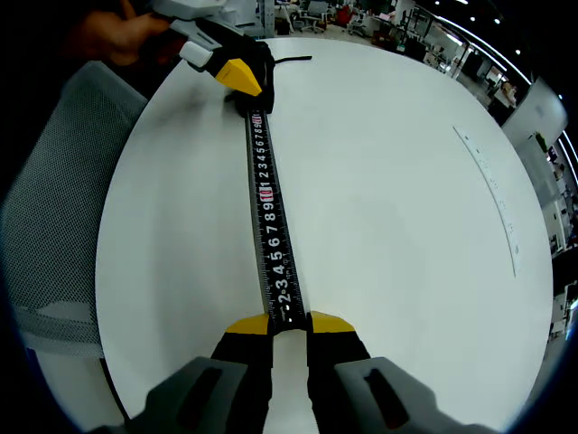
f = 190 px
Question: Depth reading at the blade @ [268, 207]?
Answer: 13.8 centimeters.

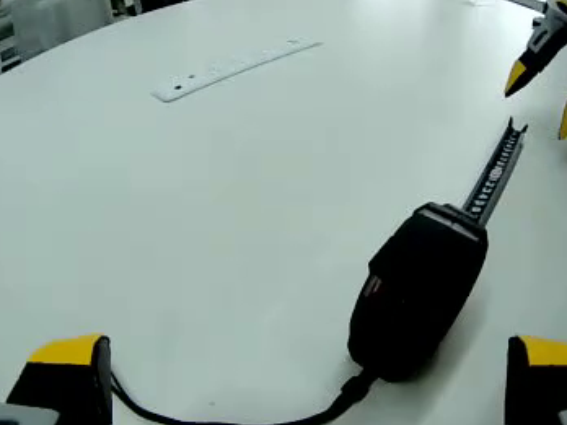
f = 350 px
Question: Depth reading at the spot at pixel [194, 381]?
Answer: 17.4 centimeters.

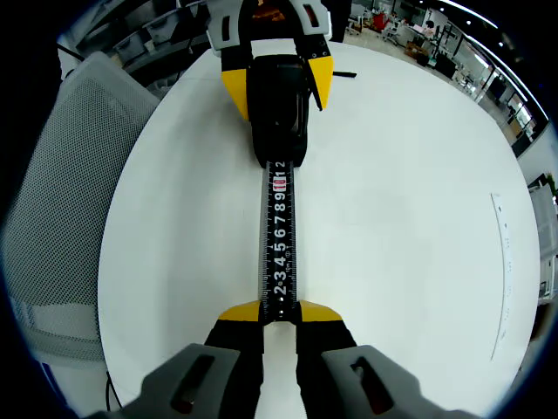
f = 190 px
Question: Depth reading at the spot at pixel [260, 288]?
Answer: 12.8 centimeters.

